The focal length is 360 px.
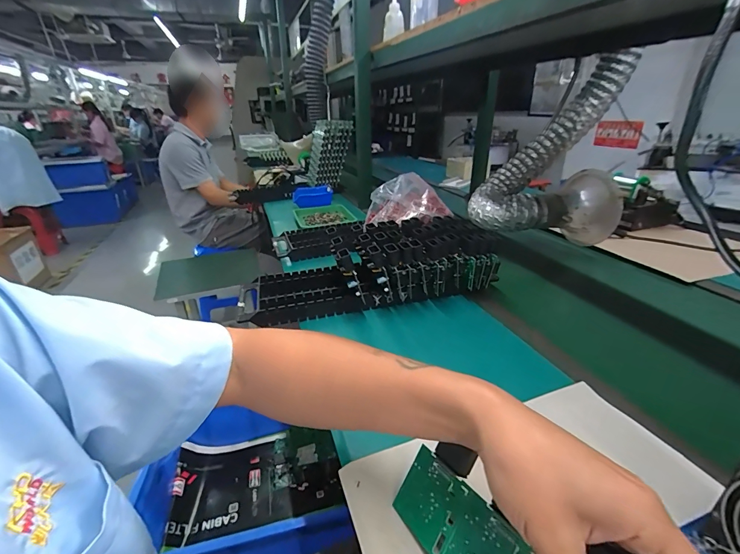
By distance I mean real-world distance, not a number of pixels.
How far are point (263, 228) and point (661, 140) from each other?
2.352 m

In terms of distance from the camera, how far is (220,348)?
305 millimetres

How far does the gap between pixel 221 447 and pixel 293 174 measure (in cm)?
111.7

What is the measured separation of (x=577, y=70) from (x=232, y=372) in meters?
1.048

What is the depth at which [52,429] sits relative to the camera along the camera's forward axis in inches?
8.71

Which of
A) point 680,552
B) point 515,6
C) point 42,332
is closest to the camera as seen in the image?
point 680,552

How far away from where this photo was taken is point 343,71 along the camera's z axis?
4.587 feet

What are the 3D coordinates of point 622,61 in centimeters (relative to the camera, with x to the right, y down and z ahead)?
(55.2, -47.2, 77.8)

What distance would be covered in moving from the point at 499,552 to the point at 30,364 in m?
0.321

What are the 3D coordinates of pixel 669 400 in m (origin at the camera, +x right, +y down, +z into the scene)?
(0.389, 0.160, 0.462)

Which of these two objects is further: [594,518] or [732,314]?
[732,314]

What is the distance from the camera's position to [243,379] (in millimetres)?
318

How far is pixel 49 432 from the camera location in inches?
8.66

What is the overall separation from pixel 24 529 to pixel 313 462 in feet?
2.669

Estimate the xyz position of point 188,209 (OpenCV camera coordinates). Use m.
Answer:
(-0.894, -0.332, 1.759)

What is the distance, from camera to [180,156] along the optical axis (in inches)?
64.72

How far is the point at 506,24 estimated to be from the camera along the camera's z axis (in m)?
0.528

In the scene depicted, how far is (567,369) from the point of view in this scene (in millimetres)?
472

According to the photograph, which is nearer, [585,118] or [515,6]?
[515,6]

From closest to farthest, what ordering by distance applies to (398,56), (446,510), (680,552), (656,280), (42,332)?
(680,552)
(42,332)
(446,510)
(656,280)
(398,56)

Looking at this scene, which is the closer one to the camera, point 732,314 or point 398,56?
point 732,314

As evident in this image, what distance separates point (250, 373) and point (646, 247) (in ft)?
3.300

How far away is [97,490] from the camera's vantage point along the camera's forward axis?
0.239 meters
